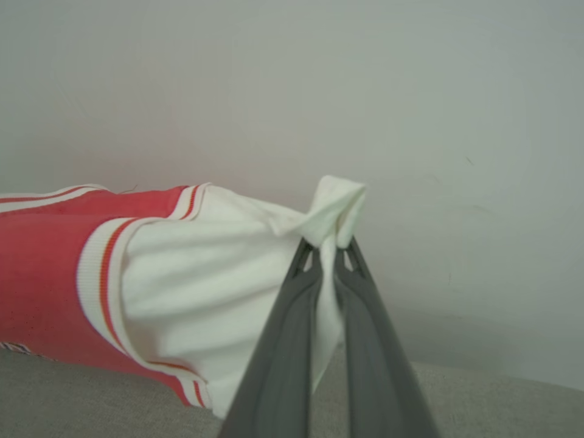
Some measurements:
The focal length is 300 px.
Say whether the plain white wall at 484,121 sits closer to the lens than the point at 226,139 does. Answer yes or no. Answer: yes
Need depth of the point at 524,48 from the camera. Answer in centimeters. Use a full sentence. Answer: In camera coordinates, the point at 524,48 has a depth of 19.5 centimeters.
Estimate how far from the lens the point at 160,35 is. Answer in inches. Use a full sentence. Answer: Looking through the camera, the point at 160,35 is about 9.9 inches away.
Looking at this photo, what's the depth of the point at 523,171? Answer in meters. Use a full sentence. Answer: In camera coordinates, the point at 523,171 has a depth of 0.247 meters.
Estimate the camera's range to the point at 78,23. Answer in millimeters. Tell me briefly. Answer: The point at 78,23 sits 260 millimeters from the camera.
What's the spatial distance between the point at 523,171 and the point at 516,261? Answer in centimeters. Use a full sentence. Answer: The direct distance between the point at 523,171 and the point at 516,261 works out to 11.7 centimeters.
